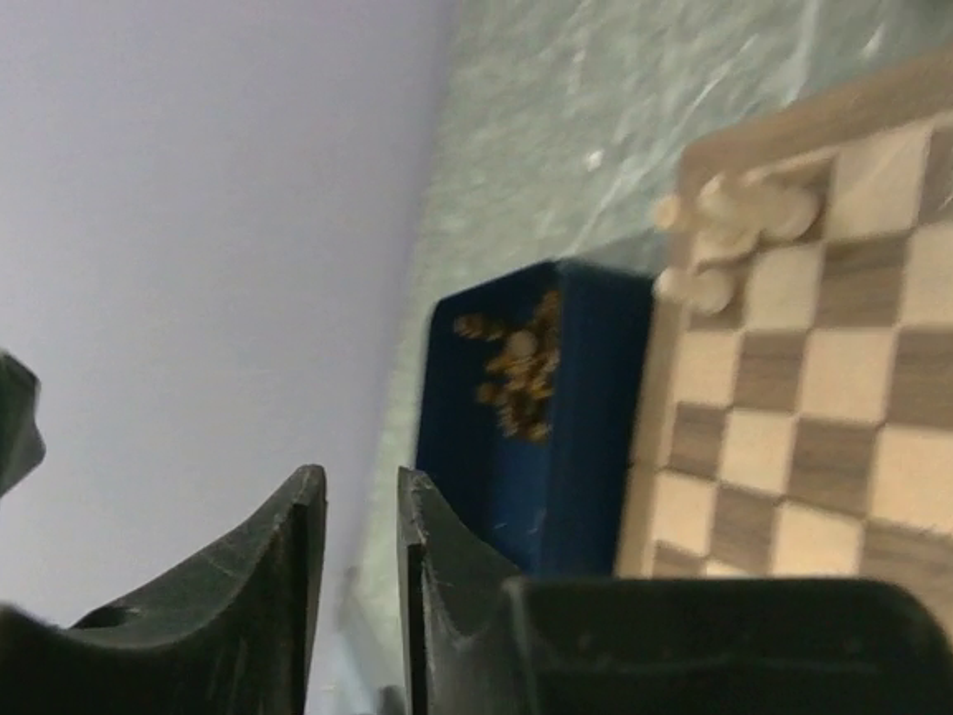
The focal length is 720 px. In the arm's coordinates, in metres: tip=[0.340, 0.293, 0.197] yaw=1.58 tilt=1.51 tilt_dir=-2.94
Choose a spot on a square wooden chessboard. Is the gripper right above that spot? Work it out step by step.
Square wooden chessboard: at (856, 446)
Where the gripper would land: (926, 555)
Gap right in the image: about -0.009 m
Gap up in the image: about 0.036 m
Image right, in the arm's axes = (cos(yaw), sin(yaw)) = (cos(1.58), sin(1.58)) = (-0.009, 1.000)
Image up, in the arm's axes = (-sin(yaw), cos(yaw)) = (-1.000, -0.009)
Move = gap right * image right + gap up * image up = -0.009 * (-0.009, 1.000) + 0.036 * (-1.000, -0.009) = (-0.036, -0.009) m
Target = tip + move = (0.340, 0.293) + (-0.036, -0.009) = (0.304, 0.284) m
Distance to move = sqrt((-0.036)^2 + (-0.009)^2) = 0.037 m
Lined up (within 0.02 m)? 0.037 >= 0.02, so no
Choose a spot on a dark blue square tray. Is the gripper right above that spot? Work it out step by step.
Dark blue square tray: at (514, 486)
Where the gripper would land: (926, 555)
Gap right in the image: about -0.262 m
Gap up in the image: about 0.119 m
Image right, in the arm's axes = (cos(yaw), sin(yaw)) = (cos(1.58), sin(1.58)) = (-0.009, 1.000)
Image up, in the arm's axes = (-sin(yaw), cos(yaw)) = (-1.000, -0.009)
Move = gap right * image right + gap up * image up = -0.262 * (-0.009, 1.000) + 0.119 * (-1.000, -0.009) = (-0.117, -0.263) m
Target = tip + move = (0.340, 0.293) + (-0.117, -0.263) = (0.223, 0.030) m
Distance to move = sqrt((-0.117)^2 + (-0.263)^2) = 0.288 m
Lined up (within 0.02 m)? 0.288 >= 0.02, so no
